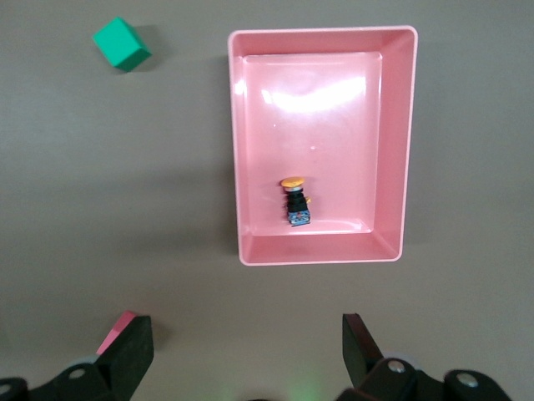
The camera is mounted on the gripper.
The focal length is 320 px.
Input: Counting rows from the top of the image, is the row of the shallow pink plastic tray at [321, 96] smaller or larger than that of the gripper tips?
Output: Smaller.
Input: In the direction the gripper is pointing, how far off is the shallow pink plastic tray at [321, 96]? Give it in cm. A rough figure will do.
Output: 38 centimetres.
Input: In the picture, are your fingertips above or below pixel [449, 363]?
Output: Above.
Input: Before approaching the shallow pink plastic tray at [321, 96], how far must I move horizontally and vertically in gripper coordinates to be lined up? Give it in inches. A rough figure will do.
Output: Right 4 inches / up 7 inches.
